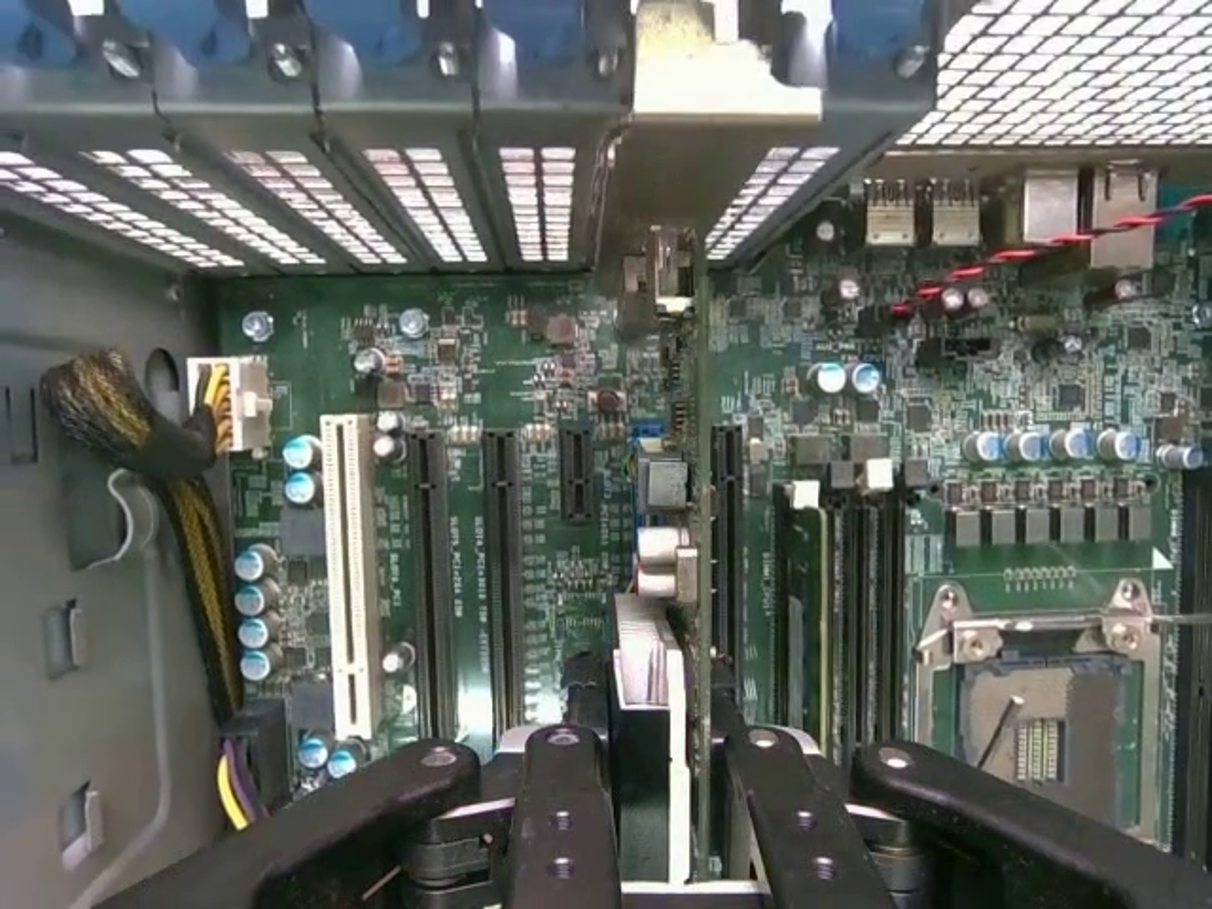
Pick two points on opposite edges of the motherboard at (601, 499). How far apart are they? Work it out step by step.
Actual span ~ 27.6 cm
Endpoints: (231, 478), (1178, 533)
Apparent span = sqrt((1178 - 231)**2 + (533 - 478)**2) = 949 px
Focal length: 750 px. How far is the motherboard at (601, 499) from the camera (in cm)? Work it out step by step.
Distance = focal length * actual span / apparent span = 750 * 27.6 / 949 = 21.8 cm
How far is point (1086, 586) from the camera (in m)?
0.22
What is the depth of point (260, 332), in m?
0.20
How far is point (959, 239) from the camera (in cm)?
19.5
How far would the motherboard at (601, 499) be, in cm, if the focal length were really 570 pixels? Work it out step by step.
Distance = focal length * actual span / apparent span = 570 * 27.6 / 949 = 16.6 cm
